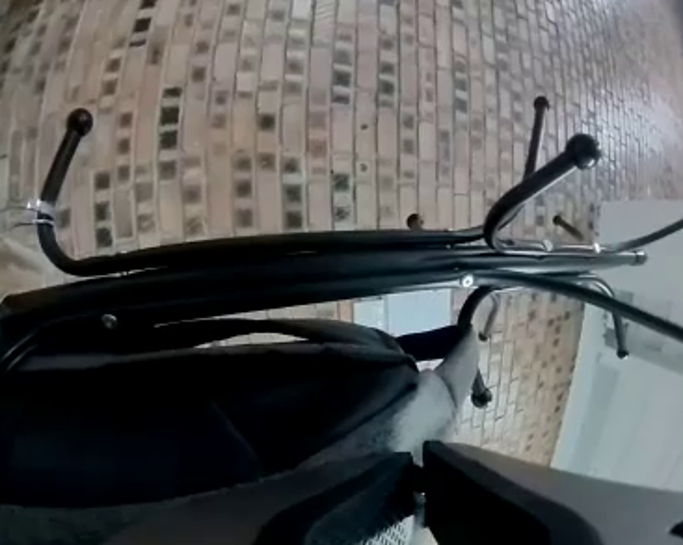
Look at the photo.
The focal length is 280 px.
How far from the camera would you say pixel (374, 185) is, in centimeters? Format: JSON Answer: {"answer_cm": 76.1}
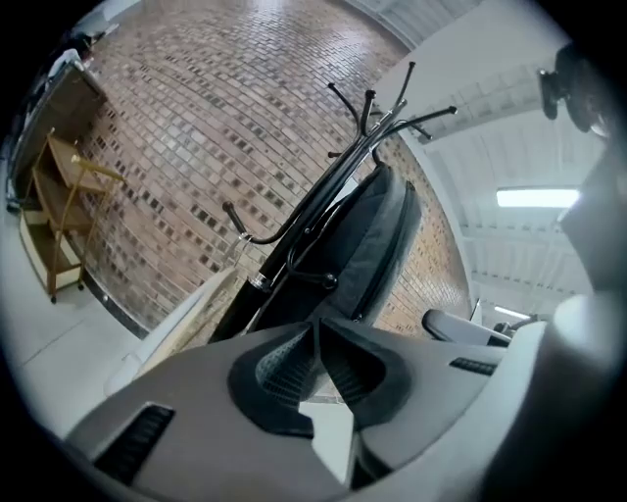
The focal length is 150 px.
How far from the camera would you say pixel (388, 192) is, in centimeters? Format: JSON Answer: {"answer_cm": 19.2}
